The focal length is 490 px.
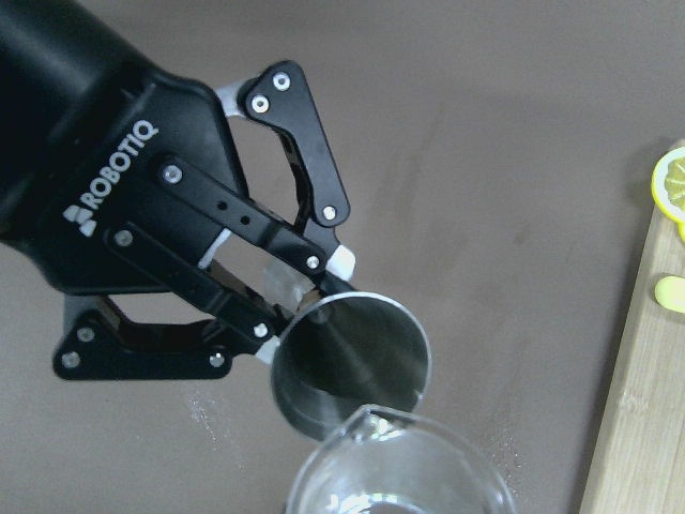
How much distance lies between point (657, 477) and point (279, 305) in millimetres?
281

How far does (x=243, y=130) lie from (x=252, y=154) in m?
0.022

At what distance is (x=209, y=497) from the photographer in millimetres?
350

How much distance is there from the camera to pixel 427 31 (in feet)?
1.295

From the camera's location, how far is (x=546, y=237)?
359 mm

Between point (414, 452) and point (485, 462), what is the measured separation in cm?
23.5

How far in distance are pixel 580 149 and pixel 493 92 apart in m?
0.077

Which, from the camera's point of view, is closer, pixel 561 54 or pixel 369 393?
pixel 369 393

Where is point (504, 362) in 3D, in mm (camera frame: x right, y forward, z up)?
(113, 347, -75)

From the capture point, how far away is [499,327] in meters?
0.351

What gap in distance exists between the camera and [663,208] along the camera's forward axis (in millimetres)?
332

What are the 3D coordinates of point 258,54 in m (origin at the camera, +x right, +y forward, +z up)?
(-0.070, 0.405, 0.165)

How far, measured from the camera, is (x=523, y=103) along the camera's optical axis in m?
0.377

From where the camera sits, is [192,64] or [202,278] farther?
[192,64]

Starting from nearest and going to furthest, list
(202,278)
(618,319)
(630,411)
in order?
(202,278) < (630,411) < (618,319)

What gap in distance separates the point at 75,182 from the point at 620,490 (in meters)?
0.348

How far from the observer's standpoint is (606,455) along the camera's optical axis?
317 mm

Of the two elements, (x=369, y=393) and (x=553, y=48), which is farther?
(x=553, y=48)

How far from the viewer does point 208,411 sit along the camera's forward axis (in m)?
0.361

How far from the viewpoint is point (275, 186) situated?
15.15 inches

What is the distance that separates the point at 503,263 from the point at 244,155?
0.214m

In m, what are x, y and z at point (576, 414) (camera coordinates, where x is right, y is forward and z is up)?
(0.158, 0.337, -0.109)

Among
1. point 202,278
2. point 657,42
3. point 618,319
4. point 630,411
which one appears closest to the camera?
point 202,278
